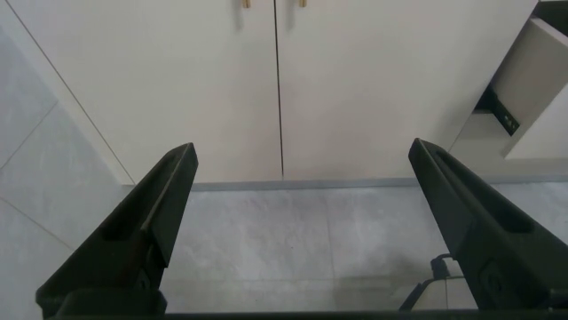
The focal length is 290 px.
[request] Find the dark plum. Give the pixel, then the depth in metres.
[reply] There isn't a dark plum in this view.
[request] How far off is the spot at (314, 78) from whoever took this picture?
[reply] Maybe 0.511 meters.
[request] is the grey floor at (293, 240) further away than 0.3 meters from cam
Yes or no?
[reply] Yes.
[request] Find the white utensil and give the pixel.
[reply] I don't see a white utensil.
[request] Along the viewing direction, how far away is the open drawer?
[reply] About 0.451 meters from the camera.
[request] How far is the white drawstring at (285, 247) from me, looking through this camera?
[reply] I don't see a white drawstring.
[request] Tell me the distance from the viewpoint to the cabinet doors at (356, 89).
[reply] Maybe 0.529 meters.
